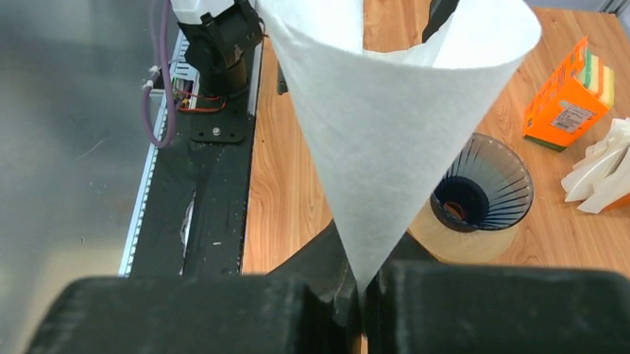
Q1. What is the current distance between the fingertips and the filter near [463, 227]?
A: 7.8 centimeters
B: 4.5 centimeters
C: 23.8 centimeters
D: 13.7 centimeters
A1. C

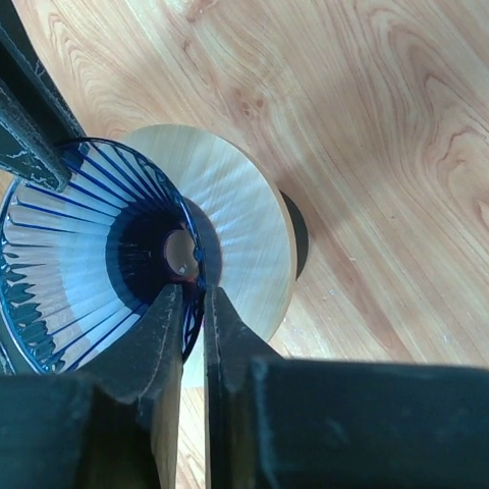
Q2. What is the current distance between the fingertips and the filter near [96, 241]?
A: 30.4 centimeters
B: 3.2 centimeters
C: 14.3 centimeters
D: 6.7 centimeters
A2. D

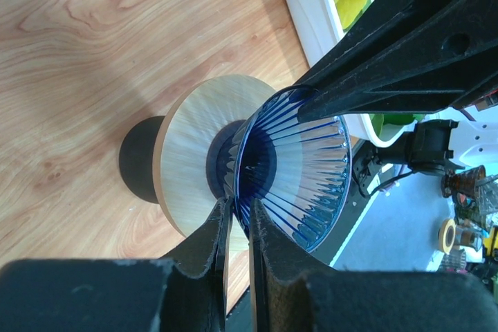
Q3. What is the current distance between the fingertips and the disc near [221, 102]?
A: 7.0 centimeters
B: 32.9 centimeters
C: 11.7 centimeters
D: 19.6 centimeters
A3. A

